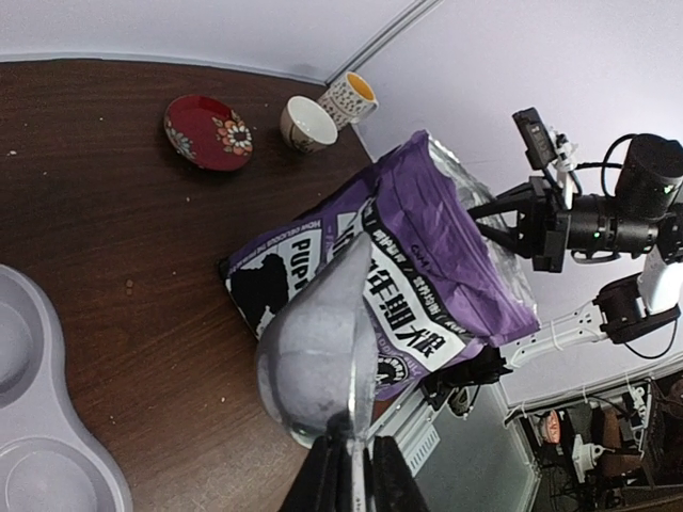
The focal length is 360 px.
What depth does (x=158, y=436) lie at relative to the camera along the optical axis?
30.8cm

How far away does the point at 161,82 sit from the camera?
0.488m

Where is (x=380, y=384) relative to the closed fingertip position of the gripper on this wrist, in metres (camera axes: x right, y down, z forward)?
(0.028, 0.064, 0.249)

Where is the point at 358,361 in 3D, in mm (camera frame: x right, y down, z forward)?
(2, 26, 96)

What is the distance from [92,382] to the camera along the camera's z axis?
28.2 centimetres

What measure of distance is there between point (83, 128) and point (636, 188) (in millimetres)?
623

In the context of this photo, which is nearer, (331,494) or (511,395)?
(331,494)

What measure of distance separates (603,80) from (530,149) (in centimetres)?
53.9

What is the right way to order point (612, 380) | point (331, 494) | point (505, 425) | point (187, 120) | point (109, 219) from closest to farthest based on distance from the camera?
point (331, 494), point (109, 219), point (187, 120), point (612, 380), point (505, 425)

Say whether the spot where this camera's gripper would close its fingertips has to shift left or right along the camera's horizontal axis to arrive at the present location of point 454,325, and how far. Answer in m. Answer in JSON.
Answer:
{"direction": "right", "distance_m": 0.086}

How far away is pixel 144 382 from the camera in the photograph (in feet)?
1.058

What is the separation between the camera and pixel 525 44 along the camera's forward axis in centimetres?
62.8

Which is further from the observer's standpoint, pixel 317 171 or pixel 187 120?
pixel 317 171

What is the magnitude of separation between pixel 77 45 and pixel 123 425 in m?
0.554

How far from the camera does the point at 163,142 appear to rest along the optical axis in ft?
1.488

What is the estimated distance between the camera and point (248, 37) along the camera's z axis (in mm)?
603

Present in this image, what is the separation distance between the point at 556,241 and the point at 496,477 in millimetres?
675

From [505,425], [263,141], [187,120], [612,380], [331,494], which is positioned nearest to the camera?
[331,494]

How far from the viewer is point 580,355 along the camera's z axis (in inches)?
28.18

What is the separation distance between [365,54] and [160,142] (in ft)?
2.054

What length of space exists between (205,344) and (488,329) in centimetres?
30.9

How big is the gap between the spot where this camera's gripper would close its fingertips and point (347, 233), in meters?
0.218

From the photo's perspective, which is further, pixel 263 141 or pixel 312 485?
pixel 263 141

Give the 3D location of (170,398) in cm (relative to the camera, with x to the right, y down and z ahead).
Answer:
(-19.4, 14.1, 33.5)

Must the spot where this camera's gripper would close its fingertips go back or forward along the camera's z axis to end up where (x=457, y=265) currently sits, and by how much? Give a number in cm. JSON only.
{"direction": "forward", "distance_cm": 16.1}

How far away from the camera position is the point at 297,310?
107mm

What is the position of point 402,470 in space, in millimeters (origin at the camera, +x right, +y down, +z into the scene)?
(12, 46, 72)
